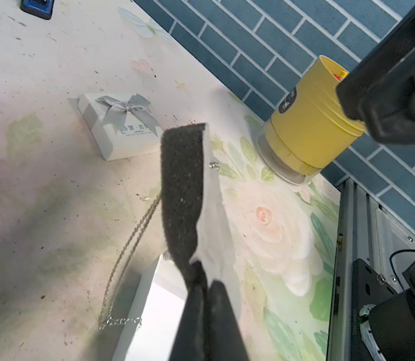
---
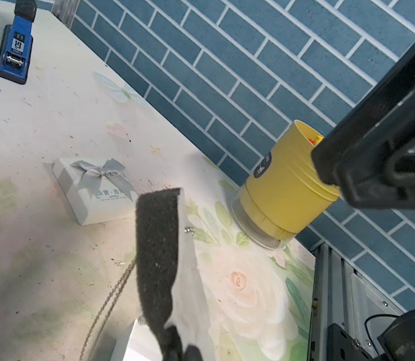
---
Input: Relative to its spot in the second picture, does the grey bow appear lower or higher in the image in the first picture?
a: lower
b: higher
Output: b
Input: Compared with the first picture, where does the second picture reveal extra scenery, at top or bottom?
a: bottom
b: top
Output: b
